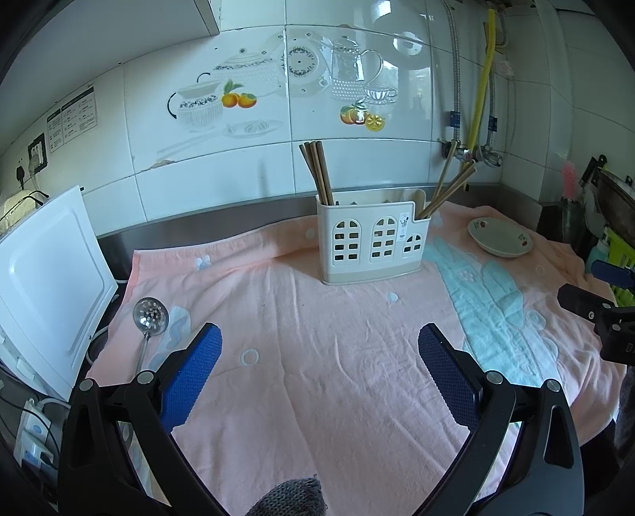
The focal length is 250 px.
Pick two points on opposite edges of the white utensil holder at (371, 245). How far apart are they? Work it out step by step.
Physical size ≈ 15.6 cm
Edges: (371, 190), (377, 279)
Size in the image = sqrt((377 - 371)^2 + (279 - 190)^2) = 89 px
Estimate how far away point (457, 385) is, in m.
0.07
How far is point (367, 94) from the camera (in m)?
0.41
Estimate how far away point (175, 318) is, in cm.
34.2
